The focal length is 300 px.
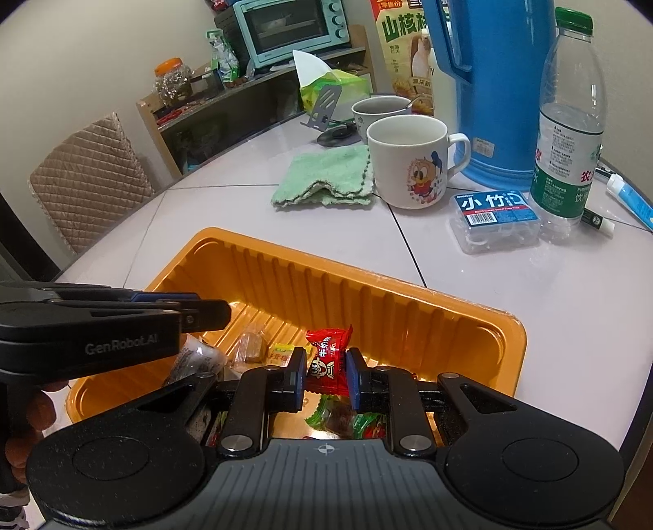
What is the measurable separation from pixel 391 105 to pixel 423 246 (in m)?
0.252

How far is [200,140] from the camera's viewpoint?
1167 millimetres

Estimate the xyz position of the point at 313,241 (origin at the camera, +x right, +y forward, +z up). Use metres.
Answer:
(-0.013, 0.326, 0.043)

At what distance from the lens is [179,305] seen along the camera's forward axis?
0.145 meters

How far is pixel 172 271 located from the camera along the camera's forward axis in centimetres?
24.3

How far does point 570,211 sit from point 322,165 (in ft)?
0.976

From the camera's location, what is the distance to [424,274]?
265 mm

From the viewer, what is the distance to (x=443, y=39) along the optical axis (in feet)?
0.695

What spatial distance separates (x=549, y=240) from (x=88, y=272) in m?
0.669

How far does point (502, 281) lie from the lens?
0.240 metres

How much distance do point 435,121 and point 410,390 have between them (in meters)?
0.296

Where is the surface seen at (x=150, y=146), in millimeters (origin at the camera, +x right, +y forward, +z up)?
(-767, 1086, 590)

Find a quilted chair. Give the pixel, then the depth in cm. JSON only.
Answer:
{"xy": [86, 179], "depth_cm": 81.0}

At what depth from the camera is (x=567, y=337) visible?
189 mm

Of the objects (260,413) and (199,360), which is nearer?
(260,413)

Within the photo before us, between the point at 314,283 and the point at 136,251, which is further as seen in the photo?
the point at 136,251

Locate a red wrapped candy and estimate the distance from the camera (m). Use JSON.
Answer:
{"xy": [327, 347], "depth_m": 0.143}

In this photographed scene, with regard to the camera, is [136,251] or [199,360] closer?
[199,360]

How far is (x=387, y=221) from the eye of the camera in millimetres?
320

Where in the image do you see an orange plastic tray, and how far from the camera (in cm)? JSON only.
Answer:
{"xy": [327, 261], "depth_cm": 20.6}
